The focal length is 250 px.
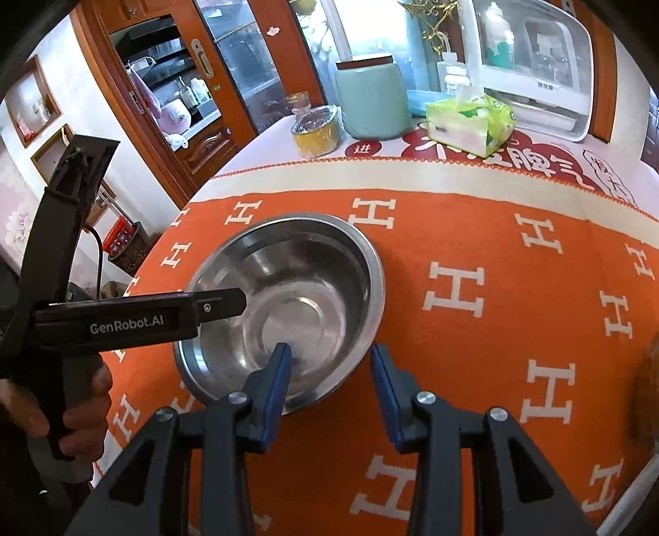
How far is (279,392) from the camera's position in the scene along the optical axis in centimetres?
9.1

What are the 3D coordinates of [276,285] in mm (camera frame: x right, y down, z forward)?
(-45, 1, 209)

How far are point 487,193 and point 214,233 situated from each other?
0.34 meters

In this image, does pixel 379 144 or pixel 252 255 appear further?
pixel 379 144

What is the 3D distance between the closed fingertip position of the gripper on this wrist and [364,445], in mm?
66

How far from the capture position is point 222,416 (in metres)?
0.07

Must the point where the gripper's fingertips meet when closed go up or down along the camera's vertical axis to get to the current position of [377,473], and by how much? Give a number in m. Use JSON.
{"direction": "down", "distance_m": 0.078}

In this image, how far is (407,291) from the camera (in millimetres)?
185

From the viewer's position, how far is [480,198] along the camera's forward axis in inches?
8.65

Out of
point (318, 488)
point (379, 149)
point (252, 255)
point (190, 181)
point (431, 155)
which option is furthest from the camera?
point (190, 181)

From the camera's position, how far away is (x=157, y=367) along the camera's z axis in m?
0.20

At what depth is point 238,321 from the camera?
196 mm

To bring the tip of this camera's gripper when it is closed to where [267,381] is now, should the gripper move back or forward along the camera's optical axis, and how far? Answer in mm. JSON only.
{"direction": "back", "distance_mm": 39}

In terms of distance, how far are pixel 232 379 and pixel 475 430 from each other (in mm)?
150

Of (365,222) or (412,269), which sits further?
(365,222)

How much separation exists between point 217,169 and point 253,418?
1.47m

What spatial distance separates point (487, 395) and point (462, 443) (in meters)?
0.08

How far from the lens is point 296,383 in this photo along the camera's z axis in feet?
0.52

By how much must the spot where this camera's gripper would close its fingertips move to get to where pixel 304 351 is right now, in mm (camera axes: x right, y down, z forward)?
(-20, 13, 49)

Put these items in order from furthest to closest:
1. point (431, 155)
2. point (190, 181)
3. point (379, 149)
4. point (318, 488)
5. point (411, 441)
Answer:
point (190, 181) → point (379, 149) → point (431, 155) → point (318, 488) → point (411, 441)

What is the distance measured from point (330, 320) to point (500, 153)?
331 millimetres

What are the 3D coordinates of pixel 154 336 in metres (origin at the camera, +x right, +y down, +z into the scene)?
(-0.078, 0.023, 0.090)

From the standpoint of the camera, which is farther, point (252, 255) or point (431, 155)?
point (431, 155)

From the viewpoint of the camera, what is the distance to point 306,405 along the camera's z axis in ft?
0.36

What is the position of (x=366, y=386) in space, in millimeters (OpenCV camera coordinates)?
(23, 67, 153)

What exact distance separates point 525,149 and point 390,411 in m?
0.42

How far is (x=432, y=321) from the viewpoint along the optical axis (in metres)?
0.17
